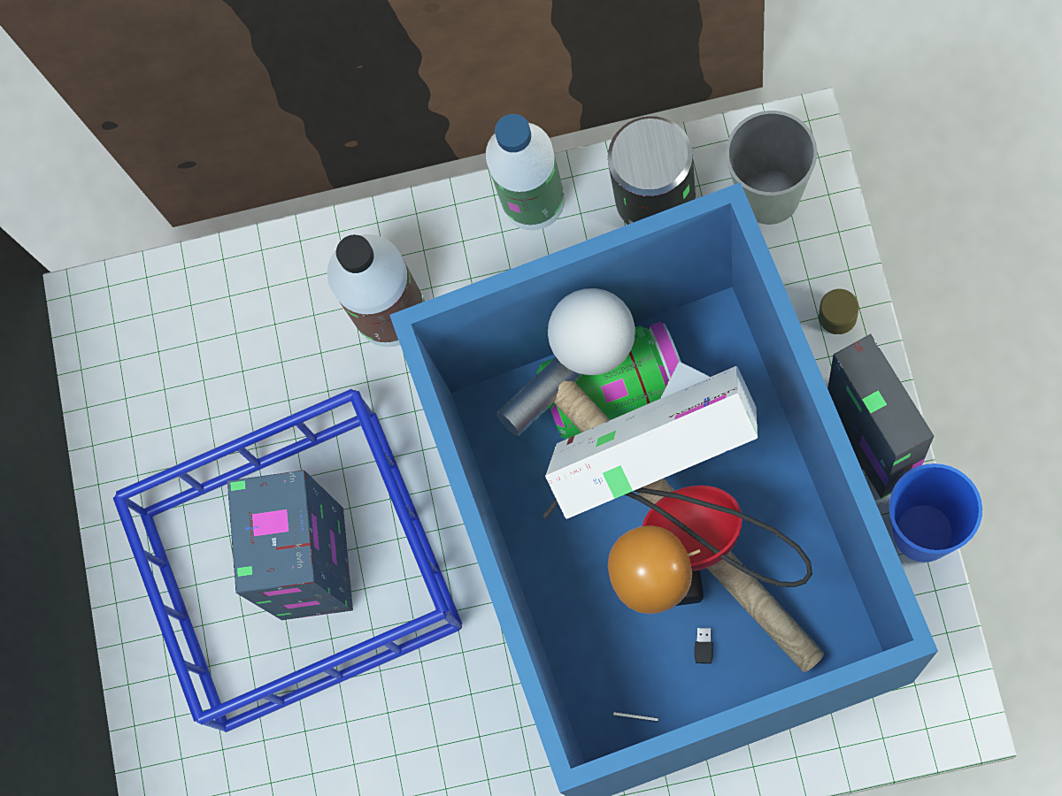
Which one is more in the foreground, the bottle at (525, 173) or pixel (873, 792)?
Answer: The bottle at (525, 173).
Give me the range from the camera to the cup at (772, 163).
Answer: 5.7 feet.
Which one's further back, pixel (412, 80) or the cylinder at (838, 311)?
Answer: Pixel (412, 80).
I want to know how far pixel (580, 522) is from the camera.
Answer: 5.5 feet.
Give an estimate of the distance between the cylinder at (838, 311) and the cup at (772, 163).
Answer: 0.5 feet.
